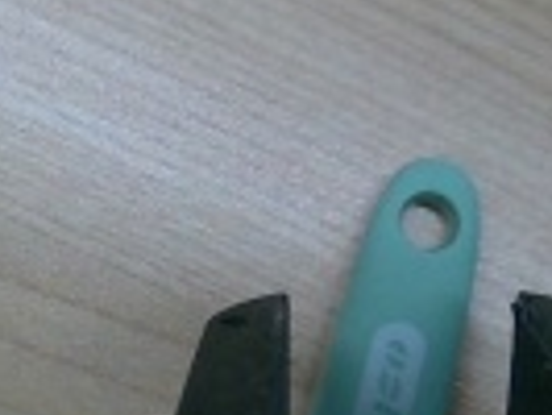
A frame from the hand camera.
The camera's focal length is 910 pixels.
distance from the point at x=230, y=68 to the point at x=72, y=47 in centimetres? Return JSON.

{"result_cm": 2.2}

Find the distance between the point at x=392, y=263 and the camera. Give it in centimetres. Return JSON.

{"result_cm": 12.2}

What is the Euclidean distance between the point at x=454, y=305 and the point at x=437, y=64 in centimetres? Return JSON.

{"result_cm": 3.4}

